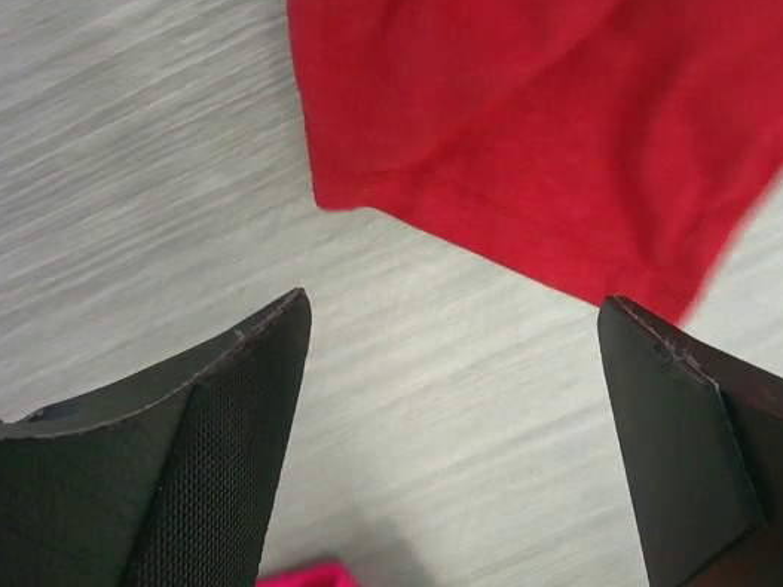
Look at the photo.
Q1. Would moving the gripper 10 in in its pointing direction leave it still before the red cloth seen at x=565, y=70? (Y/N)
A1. N

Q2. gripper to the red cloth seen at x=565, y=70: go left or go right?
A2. The answer is right.

